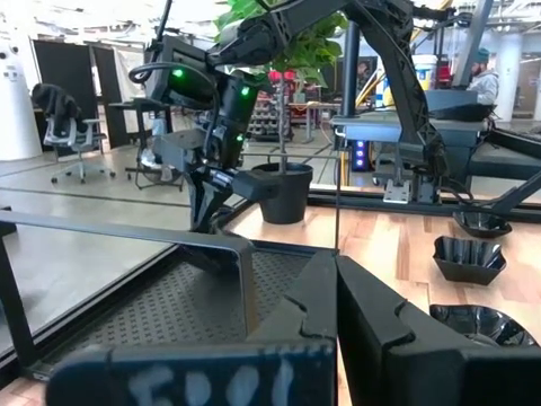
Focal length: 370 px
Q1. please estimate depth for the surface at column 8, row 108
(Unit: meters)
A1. Looks like 3.89 m.

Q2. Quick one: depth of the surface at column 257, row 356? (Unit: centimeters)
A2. Close to 4 cm.

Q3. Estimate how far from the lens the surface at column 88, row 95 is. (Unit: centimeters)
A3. It's roughly 399 cm from the lens.

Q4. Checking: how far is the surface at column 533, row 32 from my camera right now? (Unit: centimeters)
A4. About 306 cm from the camera.

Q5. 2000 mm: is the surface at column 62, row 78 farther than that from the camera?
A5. yes

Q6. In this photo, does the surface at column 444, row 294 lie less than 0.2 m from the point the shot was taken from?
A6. no

